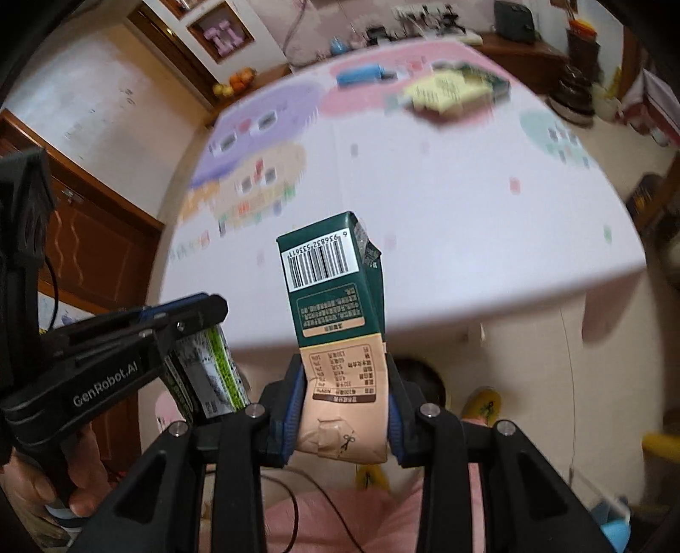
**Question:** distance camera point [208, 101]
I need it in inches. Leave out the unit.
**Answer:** 86.5

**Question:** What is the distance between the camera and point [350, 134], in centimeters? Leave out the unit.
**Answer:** 31.1

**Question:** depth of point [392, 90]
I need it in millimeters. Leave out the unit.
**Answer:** 322

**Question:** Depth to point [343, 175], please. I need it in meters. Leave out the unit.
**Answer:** 0.286

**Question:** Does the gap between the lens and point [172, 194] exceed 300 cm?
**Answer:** no

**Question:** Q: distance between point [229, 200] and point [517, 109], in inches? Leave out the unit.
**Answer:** 17.7

